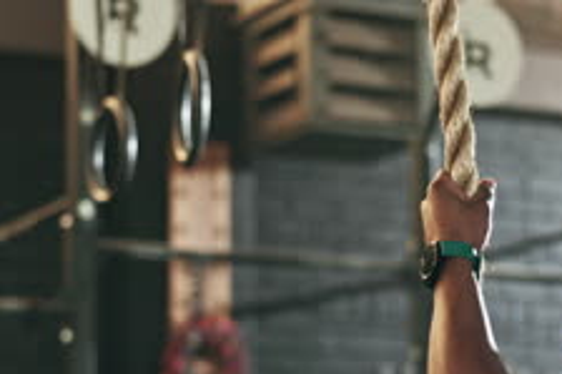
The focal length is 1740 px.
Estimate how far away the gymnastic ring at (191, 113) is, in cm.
400.4
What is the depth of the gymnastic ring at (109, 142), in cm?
398.6
